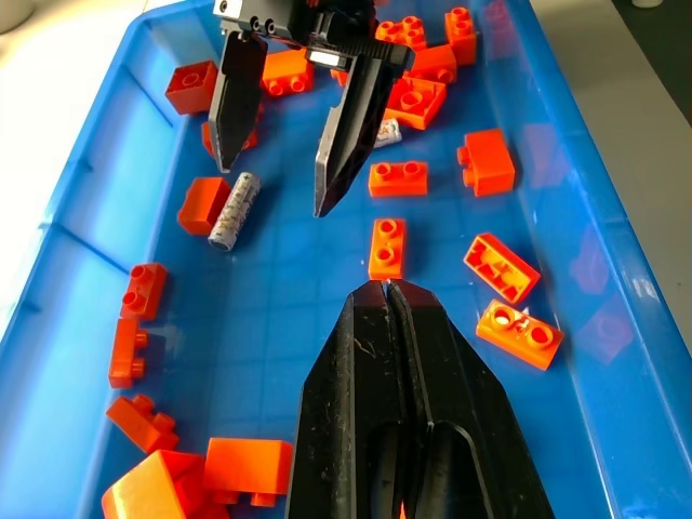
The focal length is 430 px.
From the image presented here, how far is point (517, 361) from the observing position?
0.17 metres

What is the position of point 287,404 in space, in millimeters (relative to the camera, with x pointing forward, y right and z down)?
(188, -25, 64)

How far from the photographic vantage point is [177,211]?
0.26m

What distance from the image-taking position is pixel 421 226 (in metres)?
0.21

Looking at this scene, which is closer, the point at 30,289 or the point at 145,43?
the point at 30,289

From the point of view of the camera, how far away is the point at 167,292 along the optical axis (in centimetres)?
23.3

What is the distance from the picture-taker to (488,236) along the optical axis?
0.19 meters

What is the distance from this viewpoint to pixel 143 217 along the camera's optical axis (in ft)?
0.81

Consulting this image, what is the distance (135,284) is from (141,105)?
4.57 inches

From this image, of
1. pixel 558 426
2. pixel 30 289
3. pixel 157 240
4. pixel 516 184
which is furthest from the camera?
pixel 157 240

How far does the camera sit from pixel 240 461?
165mm

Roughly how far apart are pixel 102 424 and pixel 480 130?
0.24 metres

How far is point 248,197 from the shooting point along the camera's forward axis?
241mm

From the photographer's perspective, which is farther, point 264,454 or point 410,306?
point 264,454

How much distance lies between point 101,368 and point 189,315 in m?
0.05

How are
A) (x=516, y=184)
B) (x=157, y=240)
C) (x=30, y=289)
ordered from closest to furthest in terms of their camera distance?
(x=30, y=289) < (x=516, y=184) < (x=157, y=240)

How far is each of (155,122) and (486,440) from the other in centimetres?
28.2

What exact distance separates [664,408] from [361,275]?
13.1 centimetres

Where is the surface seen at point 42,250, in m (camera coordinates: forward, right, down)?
(0.187, -0.133, -0.005)

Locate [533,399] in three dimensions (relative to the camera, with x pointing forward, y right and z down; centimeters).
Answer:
(16.3, 7.3, 5.3)

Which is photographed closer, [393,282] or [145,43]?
[393,282]

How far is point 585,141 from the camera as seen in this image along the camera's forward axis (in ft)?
0.49

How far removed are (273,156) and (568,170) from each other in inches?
6.79
